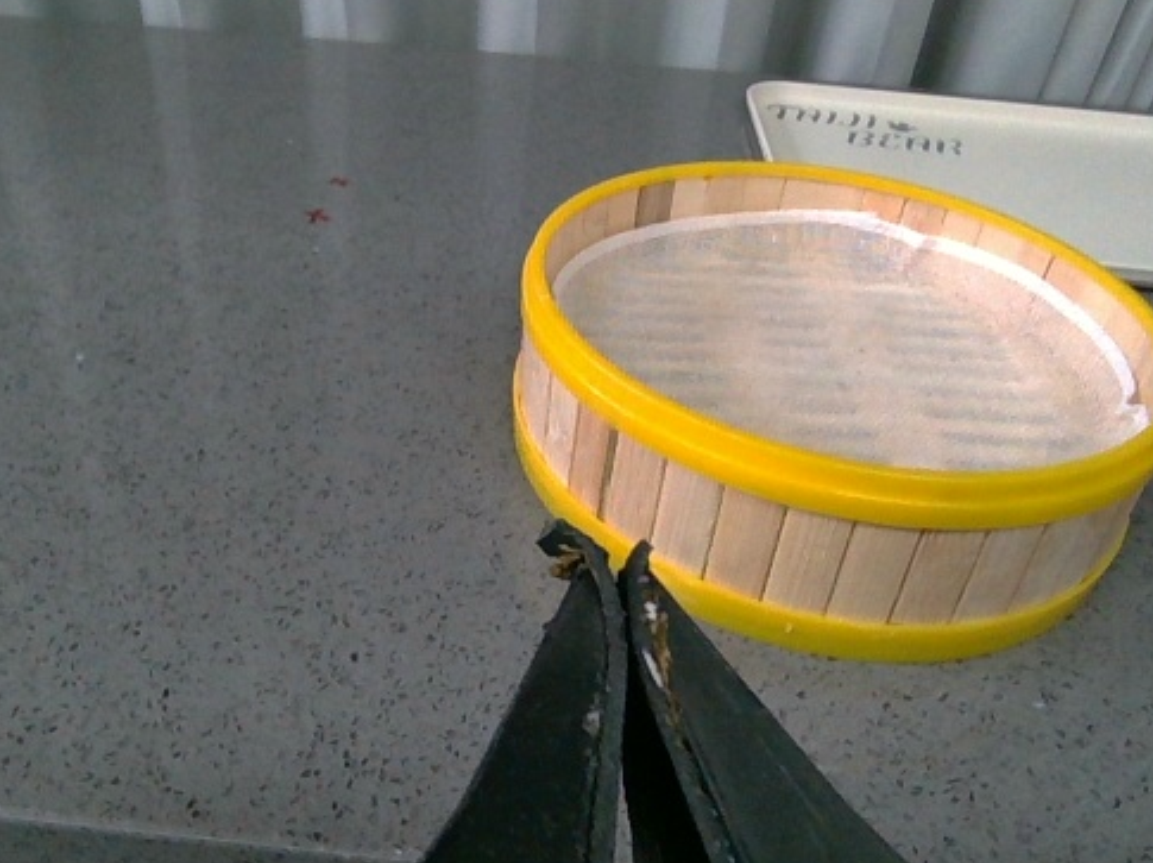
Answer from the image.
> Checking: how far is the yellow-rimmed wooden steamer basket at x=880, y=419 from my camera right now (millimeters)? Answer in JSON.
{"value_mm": 324}
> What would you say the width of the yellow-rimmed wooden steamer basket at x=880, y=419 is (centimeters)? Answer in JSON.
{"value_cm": 18.2}
